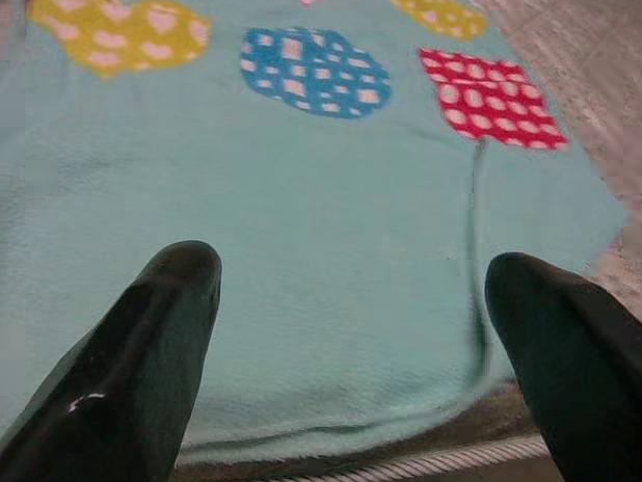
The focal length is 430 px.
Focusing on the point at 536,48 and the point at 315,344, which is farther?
the point at 536,48

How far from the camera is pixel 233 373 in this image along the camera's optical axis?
0.184 metres

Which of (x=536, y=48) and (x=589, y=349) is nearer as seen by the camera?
(x=589, y=349)

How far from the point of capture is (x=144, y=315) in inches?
2.64

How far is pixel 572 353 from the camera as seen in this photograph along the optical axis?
2.73 inches

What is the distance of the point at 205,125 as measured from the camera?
0.270 m

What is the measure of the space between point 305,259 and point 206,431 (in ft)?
0.319

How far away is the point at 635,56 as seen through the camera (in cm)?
63.3

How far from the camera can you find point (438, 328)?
0.222 metres

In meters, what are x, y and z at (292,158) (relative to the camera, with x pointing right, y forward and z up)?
(-0.018, 0.275, 0.054)

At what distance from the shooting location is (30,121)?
0.232 metres

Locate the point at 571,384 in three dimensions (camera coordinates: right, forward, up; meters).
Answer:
(0.042, 0.070, -0.024)

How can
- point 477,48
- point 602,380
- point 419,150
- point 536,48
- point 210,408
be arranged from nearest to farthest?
point 602,380, point 210,408, point 419,150, point 477,48, point 536,48

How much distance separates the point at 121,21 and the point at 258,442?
11.82 inches

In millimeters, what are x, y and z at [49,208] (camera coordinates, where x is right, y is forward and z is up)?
(-131, 204, 16)

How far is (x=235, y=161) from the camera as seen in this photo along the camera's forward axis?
259mm

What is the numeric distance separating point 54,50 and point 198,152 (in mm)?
119

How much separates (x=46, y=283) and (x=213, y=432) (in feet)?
0.315

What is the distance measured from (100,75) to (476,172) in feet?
0.888

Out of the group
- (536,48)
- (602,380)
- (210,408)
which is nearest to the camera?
(602,380)

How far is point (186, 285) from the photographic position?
3.12 inches

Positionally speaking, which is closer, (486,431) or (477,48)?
(486,431)

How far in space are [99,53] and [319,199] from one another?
17.9 centimetres
